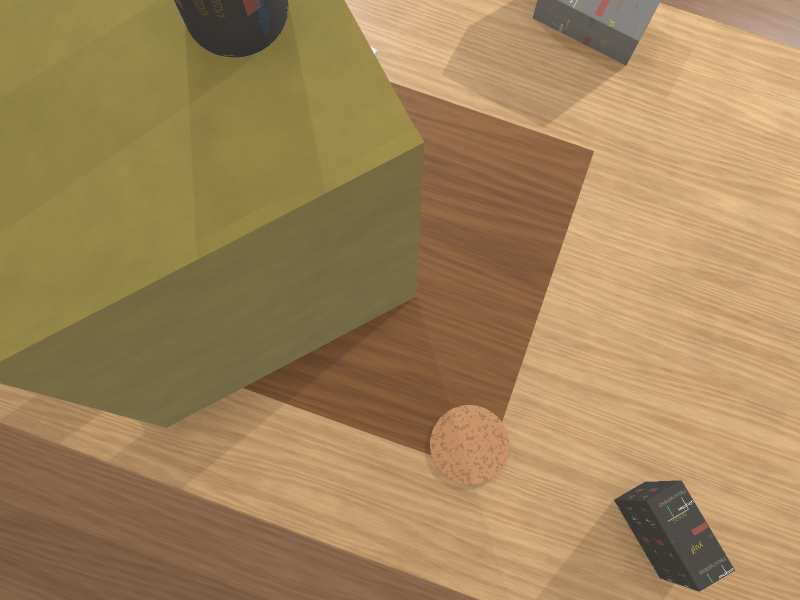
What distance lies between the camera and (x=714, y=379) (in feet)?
4.300

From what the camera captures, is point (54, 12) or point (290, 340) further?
point (290, 340)

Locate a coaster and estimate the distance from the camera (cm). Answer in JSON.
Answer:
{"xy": [469, 444], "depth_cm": 129.6}

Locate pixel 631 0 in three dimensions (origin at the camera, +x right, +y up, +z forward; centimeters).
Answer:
(25.0, 32.4, 130.0)

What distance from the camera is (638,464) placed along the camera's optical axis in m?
1.296

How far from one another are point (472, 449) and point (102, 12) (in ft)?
2.268

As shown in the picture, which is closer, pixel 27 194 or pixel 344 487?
pixel 27 194

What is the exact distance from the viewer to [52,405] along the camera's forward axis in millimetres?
1310

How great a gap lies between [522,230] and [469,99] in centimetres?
16.2

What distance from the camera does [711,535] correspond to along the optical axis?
3.645 feet

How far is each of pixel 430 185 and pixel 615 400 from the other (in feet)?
1.027

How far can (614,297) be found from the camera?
1.325 meters

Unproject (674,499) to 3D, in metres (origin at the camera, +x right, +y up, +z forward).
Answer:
(0.255, -0.185, 1.116)

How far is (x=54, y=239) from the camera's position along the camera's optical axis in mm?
734

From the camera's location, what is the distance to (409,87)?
4.477 ft

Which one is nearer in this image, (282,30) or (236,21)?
(236,21)

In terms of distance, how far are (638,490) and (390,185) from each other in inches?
22.75

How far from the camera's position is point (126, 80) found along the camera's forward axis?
2.459 ft
